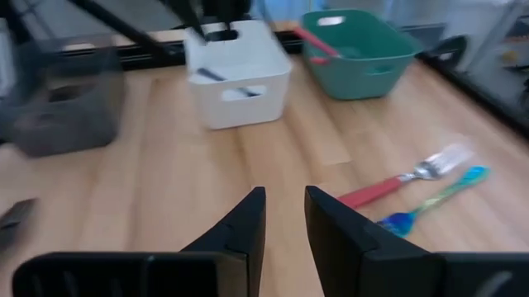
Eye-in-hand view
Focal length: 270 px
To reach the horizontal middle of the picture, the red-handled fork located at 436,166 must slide left.
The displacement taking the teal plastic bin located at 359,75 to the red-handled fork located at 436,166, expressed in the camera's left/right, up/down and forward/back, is 77 mm right, 132 mm down and 60 mm back.
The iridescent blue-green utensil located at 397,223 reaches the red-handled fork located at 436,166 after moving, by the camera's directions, 79 mm right, 56 mm up and 60 mm forward.
